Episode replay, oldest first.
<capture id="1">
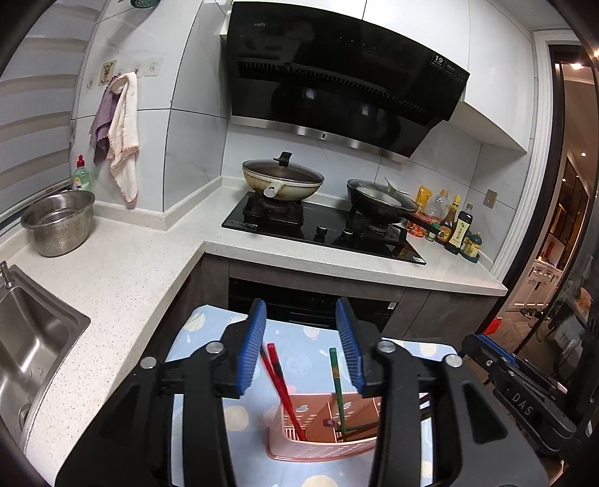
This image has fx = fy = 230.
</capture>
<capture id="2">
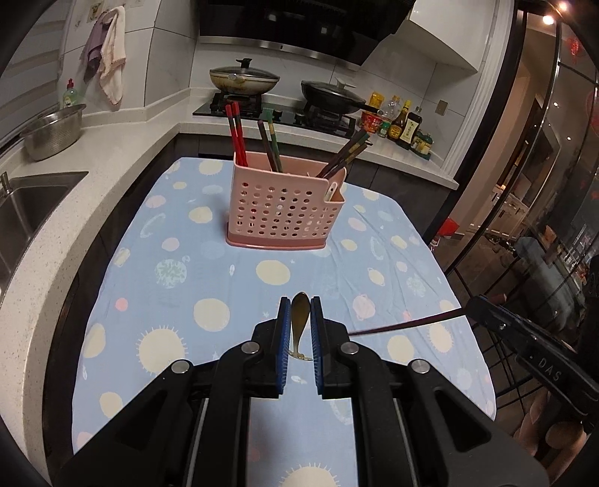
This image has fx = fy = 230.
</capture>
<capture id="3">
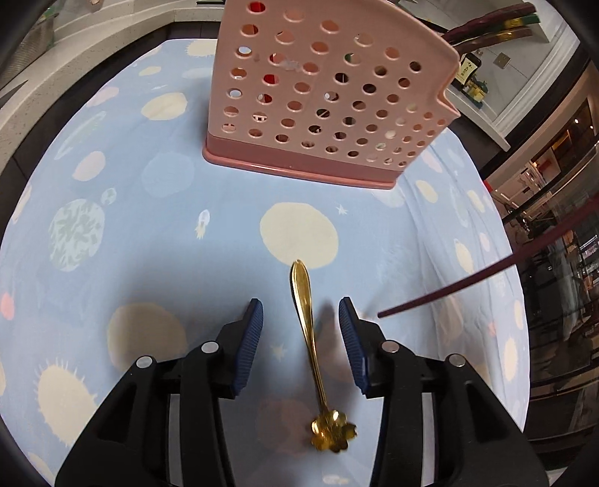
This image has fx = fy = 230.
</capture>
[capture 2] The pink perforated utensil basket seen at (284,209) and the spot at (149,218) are 257 mm apart.
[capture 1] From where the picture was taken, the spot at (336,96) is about 811 mm away.
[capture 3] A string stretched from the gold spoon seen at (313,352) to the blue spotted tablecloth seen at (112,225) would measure 148 mm.
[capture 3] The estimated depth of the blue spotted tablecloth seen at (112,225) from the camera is 112 mm.
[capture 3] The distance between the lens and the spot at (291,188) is 170 mm.
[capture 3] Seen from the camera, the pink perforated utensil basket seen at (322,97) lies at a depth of 118 mm.
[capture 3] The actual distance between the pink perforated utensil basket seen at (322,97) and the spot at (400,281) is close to 142 mm.
